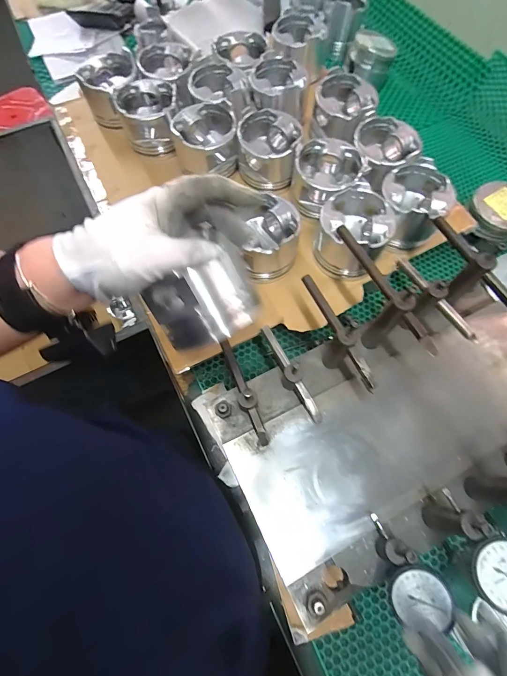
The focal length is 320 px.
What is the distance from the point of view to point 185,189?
0.240 m

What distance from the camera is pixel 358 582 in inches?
12.86

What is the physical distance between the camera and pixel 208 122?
539mm

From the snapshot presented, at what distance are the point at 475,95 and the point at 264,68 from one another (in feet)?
1.771

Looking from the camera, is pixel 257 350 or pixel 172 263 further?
pixel 257 350

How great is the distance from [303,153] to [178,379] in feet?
1.345

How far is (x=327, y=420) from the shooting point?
0.383 meters

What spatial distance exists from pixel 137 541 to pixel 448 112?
104.7 centimetres

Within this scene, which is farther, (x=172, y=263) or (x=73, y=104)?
(x=73, y=104)

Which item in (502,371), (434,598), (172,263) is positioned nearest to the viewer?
(172,263)

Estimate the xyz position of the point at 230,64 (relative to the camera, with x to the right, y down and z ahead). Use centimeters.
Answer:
(-4.0, -47.7, 56.1)

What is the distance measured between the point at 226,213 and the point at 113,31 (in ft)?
3.064

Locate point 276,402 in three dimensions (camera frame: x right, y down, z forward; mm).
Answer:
(28, 80, 400)

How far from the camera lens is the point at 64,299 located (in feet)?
0.855

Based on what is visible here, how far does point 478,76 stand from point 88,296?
0.988 meters

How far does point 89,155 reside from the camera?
59.5cm

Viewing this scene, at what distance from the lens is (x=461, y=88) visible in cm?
76.7

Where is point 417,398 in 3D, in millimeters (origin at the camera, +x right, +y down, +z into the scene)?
(199, 73, 392)

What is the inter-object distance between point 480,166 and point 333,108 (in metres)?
0.487

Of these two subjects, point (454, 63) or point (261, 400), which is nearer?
point (261, 400)

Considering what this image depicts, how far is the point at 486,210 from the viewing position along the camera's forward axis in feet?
1.829

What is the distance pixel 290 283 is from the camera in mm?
488

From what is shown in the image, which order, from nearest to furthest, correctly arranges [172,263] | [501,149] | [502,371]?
[172,263] → [502,371] → [501,149]
